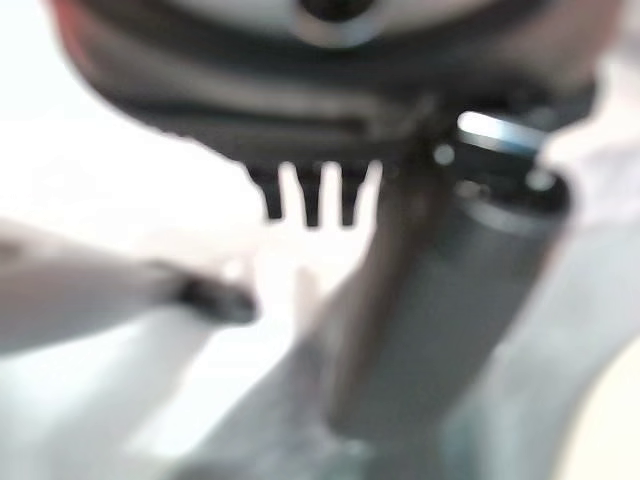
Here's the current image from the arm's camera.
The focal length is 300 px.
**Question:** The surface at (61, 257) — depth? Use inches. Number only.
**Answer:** 7.0

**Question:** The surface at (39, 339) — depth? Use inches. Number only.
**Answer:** 6.6

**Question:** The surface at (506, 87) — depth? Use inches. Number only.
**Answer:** 1.7

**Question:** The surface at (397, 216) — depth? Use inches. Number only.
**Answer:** 2.6

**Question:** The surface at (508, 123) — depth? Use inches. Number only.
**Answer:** 1.8

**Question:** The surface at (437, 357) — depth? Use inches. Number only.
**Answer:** 2.7

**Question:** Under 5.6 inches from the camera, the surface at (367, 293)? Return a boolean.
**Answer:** True

